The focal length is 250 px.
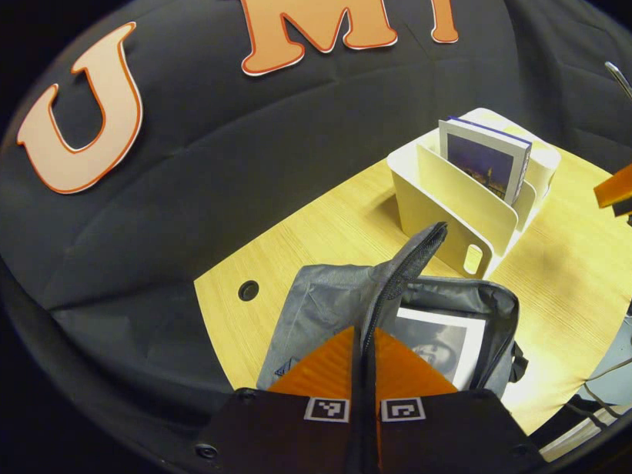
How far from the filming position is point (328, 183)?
2.138 feet

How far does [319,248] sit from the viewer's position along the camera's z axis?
0.56m

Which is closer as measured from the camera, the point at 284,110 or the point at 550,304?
the point at 550,304

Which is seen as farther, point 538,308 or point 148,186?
point 148,186

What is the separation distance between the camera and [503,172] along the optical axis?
28.8 centimetres

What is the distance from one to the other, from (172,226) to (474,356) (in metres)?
0.65

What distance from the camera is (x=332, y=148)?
56.4 centimetres

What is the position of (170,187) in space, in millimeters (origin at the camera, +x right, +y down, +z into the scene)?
(-304, -111, 434)

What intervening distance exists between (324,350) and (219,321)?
0.50m

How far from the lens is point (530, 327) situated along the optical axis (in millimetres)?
268

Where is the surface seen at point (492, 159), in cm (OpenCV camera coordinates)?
(26.9, -13.9, 29.3)

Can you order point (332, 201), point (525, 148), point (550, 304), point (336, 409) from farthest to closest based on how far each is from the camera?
point (332, 201) → point (550, 304) → point (525, 148) → point (336, 409)

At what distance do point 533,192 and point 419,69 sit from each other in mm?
473

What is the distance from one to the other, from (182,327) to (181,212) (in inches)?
16.90

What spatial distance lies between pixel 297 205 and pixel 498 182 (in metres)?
0.49

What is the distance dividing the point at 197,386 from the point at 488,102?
159.0 cm

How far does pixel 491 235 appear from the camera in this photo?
0.37 m

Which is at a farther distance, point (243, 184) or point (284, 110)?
point (243, 184)

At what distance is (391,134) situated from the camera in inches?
24.11

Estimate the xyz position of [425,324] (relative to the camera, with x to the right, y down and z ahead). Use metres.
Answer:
(0.163, 0.155, 0.329)

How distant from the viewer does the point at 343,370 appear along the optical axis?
0.09 metres

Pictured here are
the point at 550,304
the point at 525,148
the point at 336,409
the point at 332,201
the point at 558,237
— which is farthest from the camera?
the point at 332,201

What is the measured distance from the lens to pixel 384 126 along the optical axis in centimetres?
58.0
